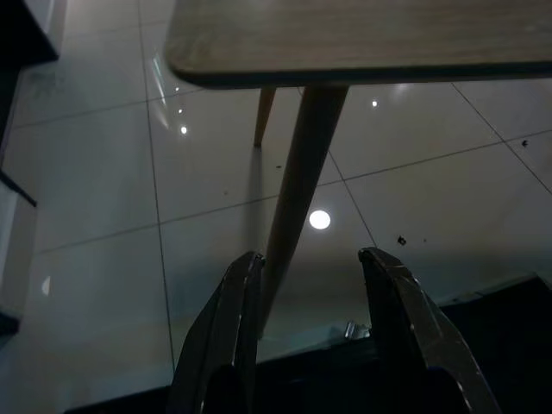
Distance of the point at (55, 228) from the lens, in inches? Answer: 38.3
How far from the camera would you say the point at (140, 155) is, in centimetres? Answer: 111.9
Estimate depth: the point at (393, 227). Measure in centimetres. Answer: 98.2
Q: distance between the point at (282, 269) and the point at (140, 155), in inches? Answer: 29.5
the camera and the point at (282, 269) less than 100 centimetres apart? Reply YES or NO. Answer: YES
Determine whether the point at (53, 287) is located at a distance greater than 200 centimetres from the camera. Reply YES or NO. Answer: NO
